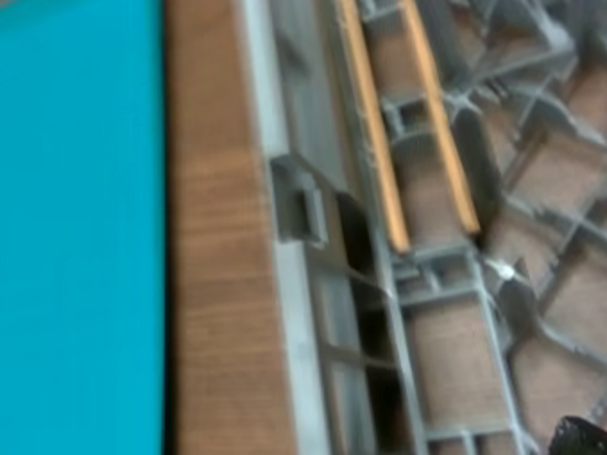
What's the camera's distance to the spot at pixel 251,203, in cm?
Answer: 30.5 cm.
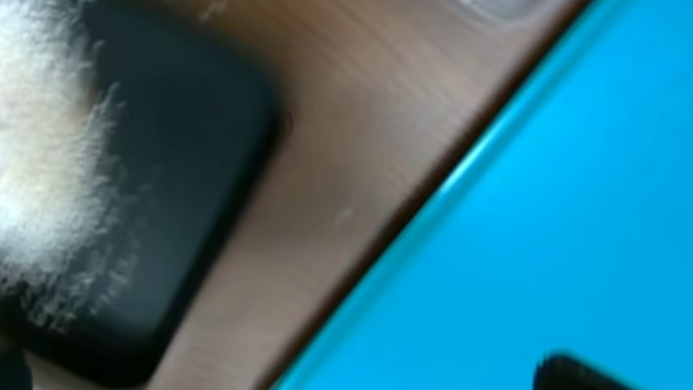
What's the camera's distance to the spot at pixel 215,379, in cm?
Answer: 28.2 cm.
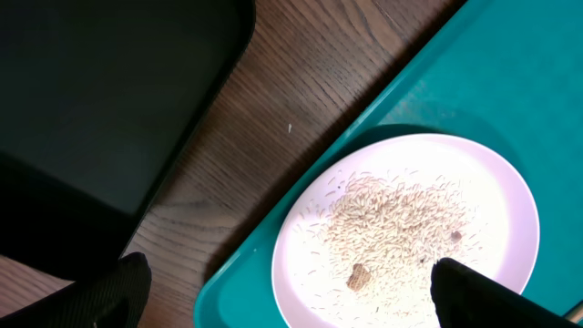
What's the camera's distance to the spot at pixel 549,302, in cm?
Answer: 25.1 cm.
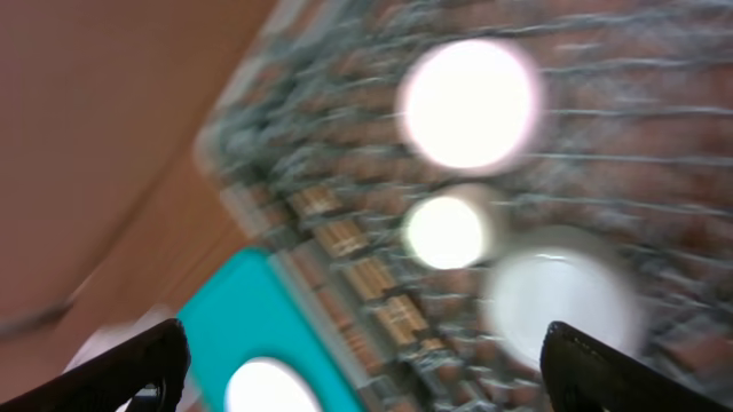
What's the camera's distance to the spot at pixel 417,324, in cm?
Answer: 41.9 cm.
